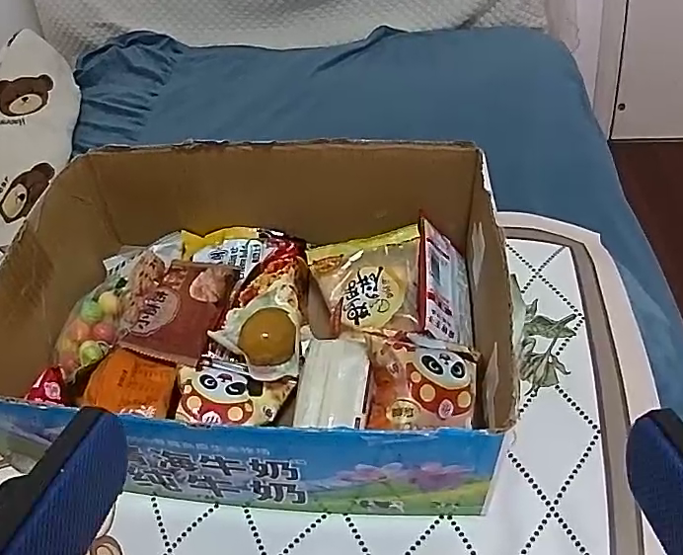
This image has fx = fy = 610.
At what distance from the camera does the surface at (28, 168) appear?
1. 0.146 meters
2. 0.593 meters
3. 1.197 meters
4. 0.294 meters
3
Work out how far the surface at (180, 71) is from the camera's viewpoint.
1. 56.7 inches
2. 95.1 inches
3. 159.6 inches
1
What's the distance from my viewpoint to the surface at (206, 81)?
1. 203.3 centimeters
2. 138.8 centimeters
2
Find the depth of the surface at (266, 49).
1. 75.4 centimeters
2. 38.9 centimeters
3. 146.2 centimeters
3
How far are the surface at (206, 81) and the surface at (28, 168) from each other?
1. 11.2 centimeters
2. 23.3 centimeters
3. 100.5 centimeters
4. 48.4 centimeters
4
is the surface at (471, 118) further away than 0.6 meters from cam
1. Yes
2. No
1
